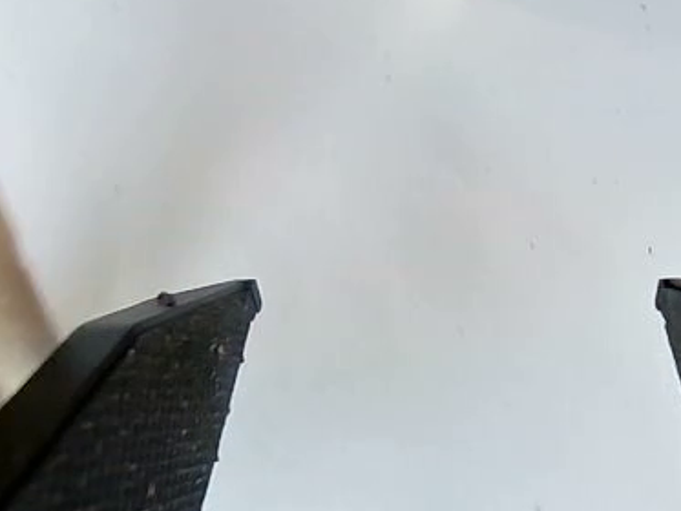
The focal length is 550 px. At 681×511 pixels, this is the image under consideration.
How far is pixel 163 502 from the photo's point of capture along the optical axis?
7.6 centimetres

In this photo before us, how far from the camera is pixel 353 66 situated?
16.1 cm

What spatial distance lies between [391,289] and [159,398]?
0.221 feet

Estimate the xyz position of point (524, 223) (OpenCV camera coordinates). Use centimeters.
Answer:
(5.2, -0.9, 15.0)

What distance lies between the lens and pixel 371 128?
0.15 meters

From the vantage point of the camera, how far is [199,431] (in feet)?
0.28

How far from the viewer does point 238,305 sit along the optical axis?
97mm

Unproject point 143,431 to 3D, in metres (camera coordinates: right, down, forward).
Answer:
(-0.023, 0.021, 0.072)

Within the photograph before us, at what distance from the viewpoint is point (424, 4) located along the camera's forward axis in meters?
0.18

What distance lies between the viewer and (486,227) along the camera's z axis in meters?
0.15

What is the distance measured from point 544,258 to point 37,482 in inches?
4.87

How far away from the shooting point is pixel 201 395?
0.284ft

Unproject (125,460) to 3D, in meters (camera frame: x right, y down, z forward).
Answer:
(-0.024, 0.024, 0.069)

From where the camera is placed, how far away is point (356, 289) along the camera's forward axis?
0.13m
